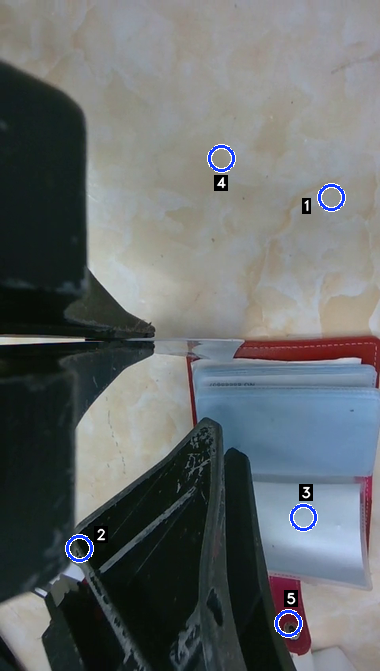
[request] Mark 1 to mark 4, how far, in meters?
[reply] Approximately 0.056 metres
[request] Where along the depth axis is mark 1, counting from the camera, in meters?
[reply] Approximately 0.162 metres
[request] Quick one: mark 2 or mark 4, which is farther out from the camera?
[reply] Mark 4
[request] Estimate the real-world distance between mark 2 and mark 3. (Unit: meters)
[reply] Approximately 0.134 metres
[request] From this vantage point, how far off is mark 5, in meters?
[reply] Approximately 0.200 metres
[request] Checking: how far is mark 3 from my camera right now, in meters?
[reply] Approximately 0.204 metres
